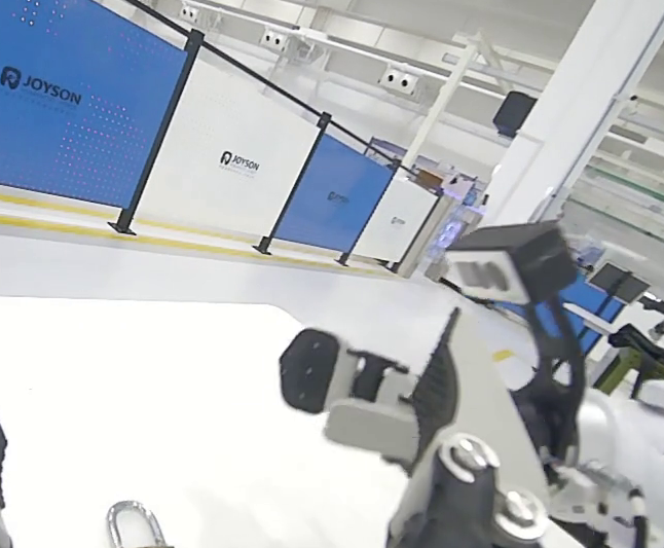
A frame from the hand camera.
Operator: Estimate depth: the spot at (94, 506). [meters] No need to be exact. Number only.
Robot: 0.31
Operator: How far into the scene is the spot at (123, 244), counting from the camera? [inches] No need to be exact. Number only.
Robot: 97
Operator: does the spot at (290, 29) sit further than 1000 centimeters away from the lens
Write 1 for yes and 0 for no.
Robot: 0
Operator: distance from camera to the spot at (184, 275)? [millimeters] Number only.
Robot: 2534
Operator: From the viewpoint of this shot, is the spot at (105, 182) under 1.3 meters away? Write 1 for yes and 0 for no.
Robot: 0
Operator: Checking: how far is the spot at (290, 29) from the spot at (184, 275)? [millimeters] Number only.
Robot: 5502
